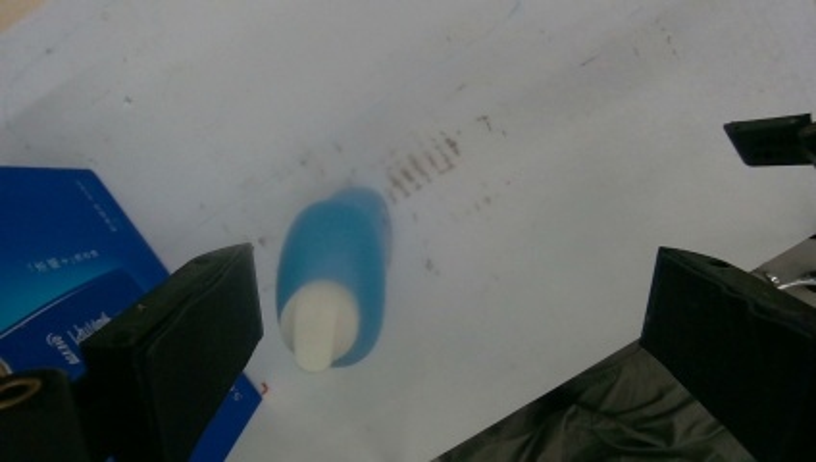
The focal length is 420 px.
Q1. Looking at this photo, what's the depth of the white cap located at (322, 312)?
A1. ~17.2 cm

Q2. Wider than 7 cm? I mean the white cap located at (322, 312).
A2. no

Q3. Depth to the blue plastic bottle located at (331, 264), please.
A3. ~18.9 cm

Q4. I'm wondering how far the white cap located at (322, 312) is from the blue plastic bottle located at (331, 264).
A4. ~2.5 cm

